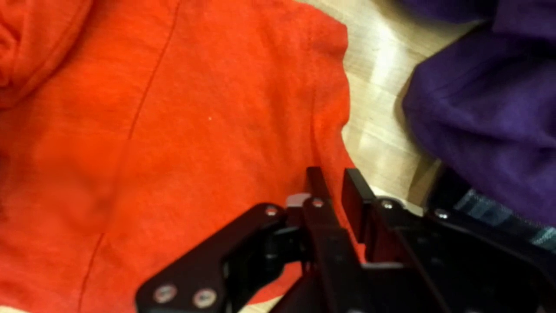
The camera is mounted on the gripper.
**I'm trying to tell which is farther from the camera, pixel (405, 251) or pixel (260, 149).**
Pixel (260, 149).

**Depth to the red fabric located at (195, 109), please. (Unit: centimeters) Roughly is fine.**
Approx. 18 centimeters.

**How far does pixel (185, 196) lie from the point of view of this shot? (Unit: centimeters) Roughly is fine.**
Approx. 19 centimeters.

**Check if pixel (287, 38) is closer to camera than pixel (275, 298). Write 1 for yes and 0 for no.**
1

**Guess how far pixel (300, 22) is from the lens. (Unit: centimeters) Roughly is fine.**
Approx. 17 centimeters.

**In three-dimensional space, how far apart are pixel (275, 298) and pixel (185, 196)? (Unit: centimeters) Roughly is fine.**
Approx. 9 centimeters.

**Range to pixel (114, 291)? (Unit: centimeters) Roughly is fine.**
Approx. 19 centimeters.

